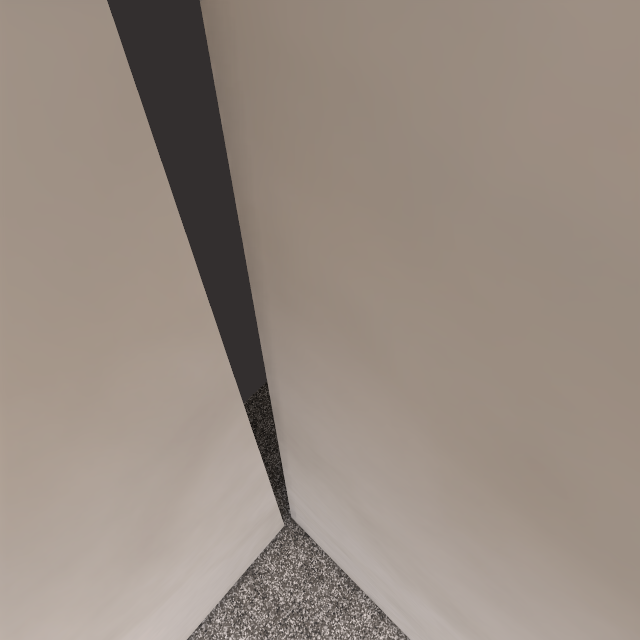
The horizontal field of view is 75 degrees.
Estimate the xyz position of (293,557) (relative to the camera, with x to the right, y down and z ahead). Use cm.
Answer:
(-10.3, 92.0, 160.0)

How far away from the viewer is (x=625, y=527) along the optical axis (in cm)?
20.4

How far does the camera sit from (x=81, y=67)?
157 millimetres

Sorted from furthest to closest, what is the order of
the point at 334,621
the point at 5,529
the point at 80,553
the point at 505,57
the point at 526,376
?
the point at 334,621
the point at 80,553
the point at 5,529
the point at 526,376
the point at 505,57

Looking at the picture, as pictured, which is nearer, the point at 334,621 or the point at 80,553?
the point at 80,553

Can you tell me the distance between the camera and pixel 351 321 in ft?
0.865

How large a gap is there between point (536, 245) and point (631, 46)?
59mm

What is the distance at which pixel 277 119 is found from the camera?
0.189 meters

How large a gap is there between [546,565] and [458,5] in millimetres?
342

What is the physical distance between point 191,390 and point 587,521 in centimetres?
30.7

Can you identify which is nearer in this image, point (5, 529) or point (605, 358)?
point (605, 358)

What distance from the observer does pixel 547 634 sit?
39.1 cm

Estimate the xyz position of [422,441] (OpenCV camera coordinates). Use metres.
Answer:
(0.076, 0.090, 0.306)

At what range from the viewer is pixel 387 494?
465 mm

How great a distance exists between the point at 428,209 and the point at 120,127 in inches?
5.44

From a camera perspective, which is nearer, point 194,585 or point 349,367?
point 349,367

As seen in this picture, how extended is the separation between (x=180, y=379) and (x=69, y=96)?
236 mm

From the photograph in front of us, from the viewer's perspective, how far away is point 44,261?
0.192 m

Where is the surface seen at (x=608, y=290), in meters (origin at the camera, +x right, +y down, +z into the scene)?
(0.092, -0.009, 0.132)

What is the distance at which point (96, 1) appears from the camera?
14.8cm

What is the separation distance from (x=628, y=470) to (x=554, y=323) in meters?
0.081

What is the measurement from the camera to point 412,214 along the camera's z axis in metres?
0.169

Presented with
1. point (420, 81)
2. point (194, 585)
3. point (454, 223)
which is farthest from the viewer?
point (194, 585)
